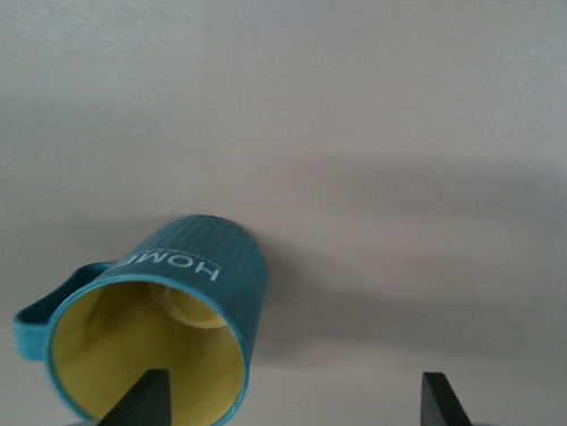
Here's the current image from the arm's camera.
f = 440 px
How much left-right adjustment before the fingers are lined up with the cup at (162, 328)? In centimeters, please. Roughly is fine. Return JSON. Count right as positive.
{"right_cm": -9}

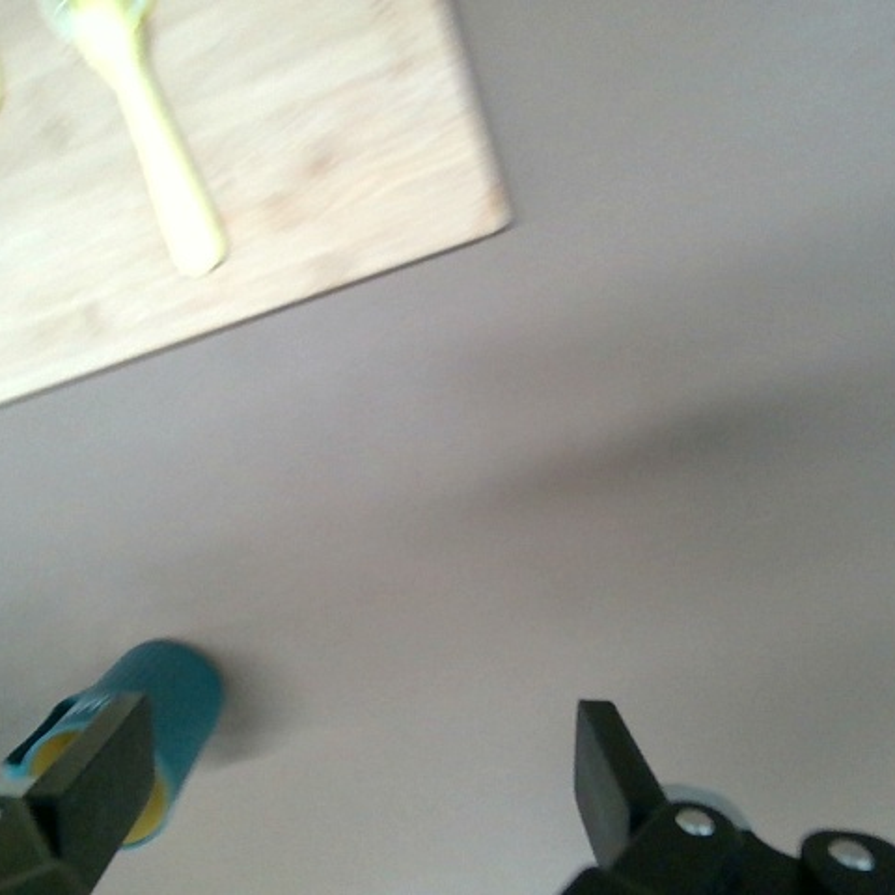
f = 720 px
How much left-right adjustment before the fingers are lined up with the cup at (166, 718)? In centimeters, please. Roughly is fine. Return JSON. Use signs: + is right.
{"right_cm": -13}

